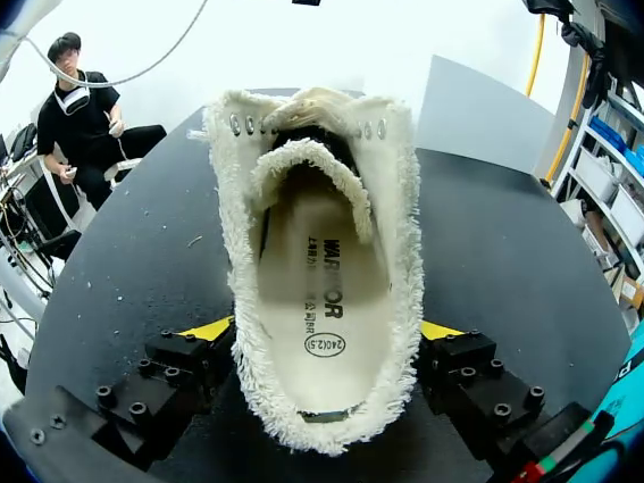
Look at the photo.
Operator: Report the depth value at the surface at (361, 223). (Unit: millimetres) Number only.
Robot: 112
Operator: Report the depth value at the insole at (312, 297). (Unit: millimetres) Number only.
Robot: 111
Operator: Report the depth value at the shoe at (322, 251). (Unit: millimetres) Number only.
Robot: 125
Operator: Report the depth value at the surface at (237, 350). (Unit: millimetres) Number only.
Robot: 74
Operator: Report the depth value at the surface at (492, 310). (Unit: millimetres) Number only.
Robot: 133
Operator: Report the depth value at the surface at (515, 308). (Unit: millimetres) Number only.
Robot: 134
